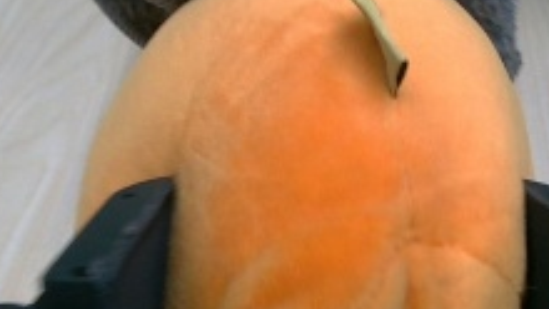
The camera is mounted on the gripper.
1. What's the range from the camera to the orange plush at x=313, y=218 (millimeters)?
80 millimeters
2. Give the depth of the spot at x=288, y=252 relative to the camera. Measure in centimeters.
8.0 centimeters
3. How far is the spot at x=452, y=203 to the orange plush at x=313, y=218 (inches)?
0.9 inches
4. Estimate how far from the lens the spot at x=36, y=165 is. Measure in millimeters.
231 millimeters
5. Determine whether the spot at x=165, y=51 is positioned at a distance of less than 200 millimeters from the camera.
Yep
